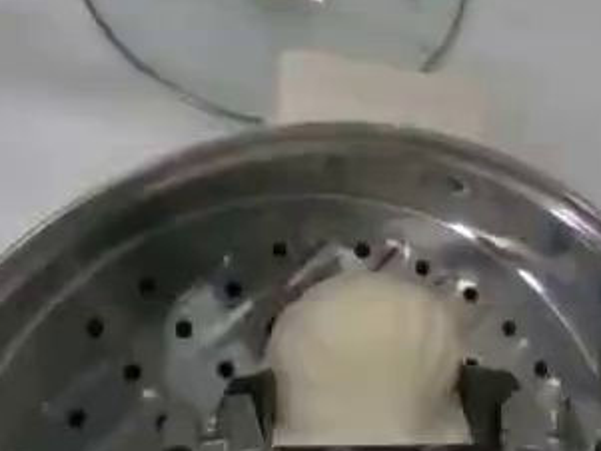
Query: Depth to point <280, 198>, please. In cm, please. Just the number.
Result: 26.5
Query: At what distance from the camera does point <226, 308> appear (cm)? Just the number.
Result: 26.0
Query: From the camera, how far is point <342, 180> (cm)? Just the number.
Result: 24.6
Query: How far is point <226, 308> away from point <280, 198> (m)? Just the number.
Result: 0.049
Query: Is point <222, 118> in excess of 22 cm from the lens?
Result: Yes.
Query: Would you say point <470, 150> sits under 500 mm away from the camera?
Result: Yes.
